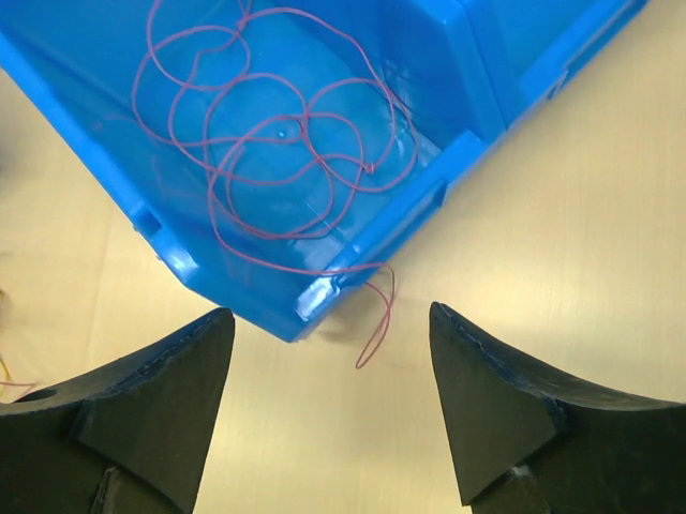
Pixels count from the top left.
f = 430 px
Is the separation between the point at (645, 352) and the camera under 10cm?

no

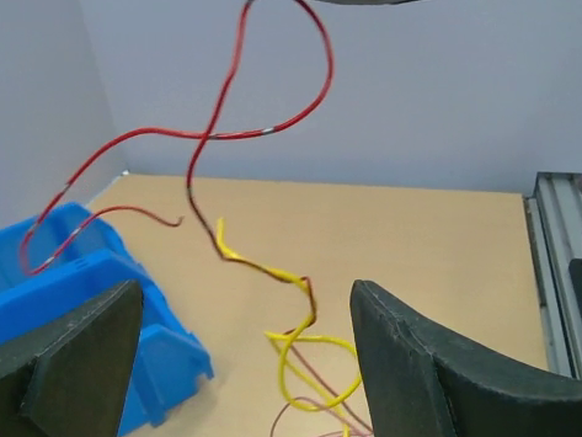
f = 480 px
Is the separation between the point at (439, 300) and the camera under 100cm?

yes

